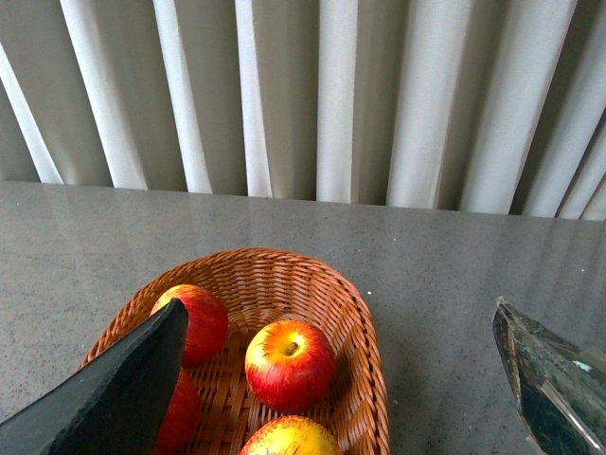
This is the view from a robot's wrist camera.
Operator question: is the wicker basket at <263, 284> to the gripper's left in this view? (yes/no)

yes

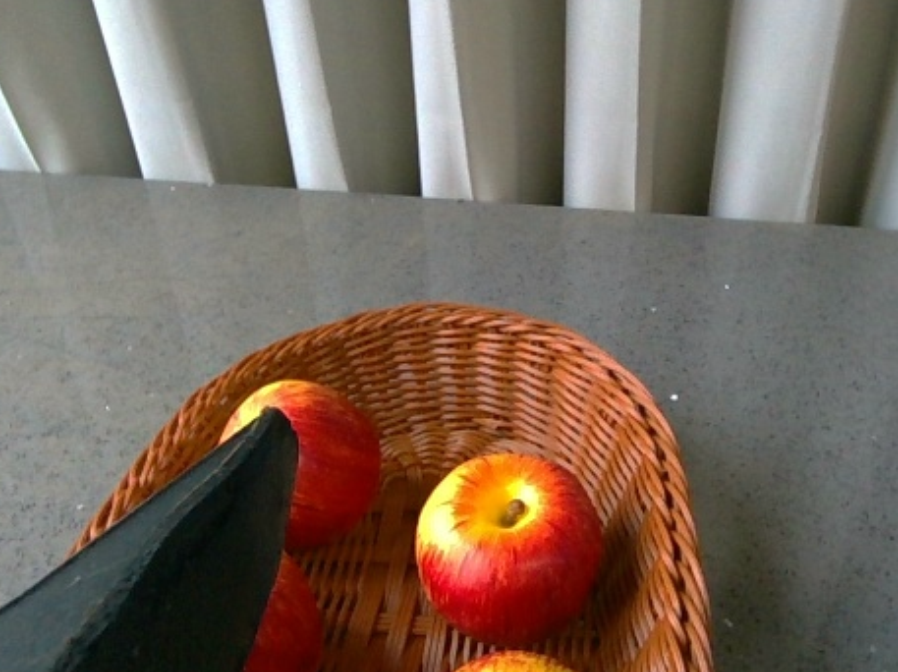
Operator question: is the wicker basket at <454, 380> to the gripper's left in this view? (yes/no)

yes

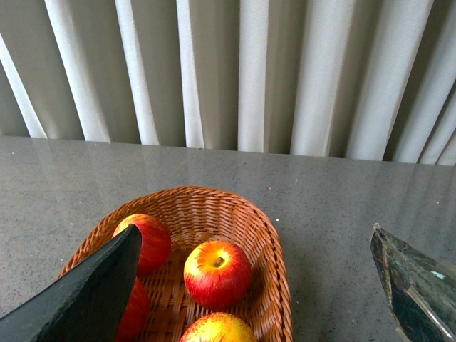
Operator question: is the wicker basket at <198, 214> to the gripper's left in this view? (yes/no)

yes

